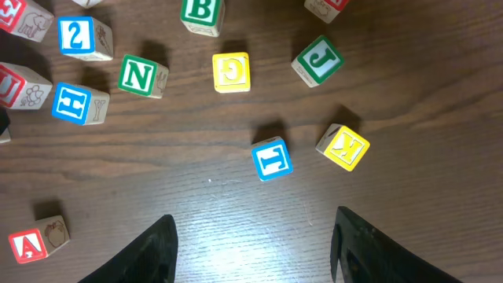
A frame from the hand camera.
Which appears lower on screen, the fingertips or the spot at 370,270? the spot at 370,270
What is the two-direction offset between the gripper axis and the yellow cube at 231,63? left: 0.6 in, then up: 1.6 in
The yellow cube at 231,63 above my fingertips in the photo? yes
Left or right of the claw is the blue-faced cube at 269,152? right
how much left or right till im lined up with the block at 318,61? right: 2.2 in
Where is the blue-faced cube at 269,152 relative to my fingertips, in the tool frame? right: 0.7 in, then down: 1.2 in, then forward: 4.9 in
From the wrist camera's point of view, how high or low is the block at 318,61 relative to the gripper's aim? up: 1.7 in
